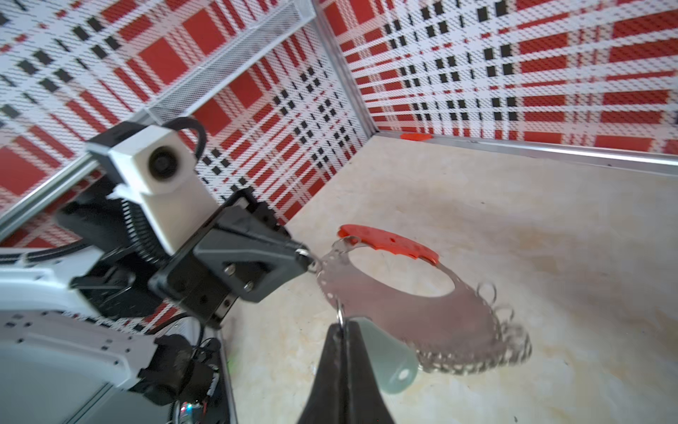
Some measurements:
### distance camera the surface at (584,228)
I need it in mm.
343 mm

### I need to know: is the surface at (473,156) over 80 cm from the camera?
No

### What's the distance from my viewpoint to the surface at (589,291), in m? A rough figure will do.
0.30 m

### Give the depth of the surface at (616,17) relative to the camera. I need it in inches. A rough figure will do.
13 in

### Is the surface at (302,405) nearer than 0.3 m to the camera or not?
No

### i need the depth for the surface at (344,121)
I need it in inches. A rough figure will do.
34 in

